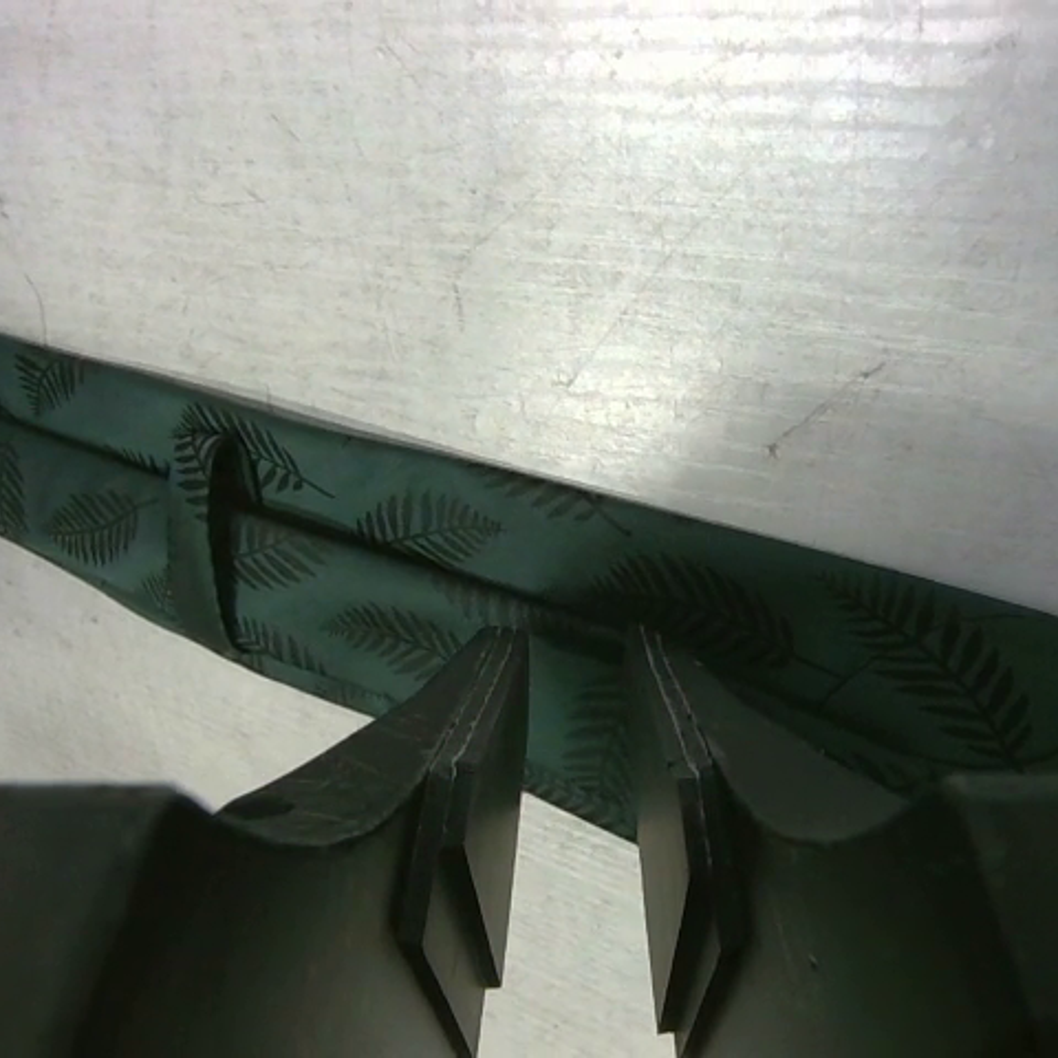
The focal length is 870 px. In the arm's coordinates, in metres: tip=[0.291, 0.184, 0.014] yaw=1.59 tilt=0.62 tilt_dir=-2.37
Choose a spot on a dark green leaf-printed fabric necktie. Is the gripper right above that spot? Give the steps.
Dark green leaf-printed fabric necktie: at (333, 560)
Going straight down, the gripper lands at: (566, 628)
Offset right in the image ~ -0.050 m
Offset up in the image ~ 0.002 m
Image right, in the arm's axes = (cos(yaw), sin(yaw)) = (cos(1.59), sin(1.59)) = (-0.019, 1.000)
Image up, in the arm's axes = (-sin(yaw), cos(yaw)) = (-1.000, -0.019)
Move = offset right * image right + offset up * image up = -0.050 * (-0.019, 1.000) + 0.002 * (-1.000, -0.019) = (-0.001, -0.050) m
Goal = tip + move = (0.291, 0.184) + (-0.001, -0.050) = (0.290, 0.134) m
Length of the move = sqrt((-0.001)**2 + (-0.050)**2) = 0.050 m
Lined up (within 0.02 m)? 0.050 >= 0.02, so no
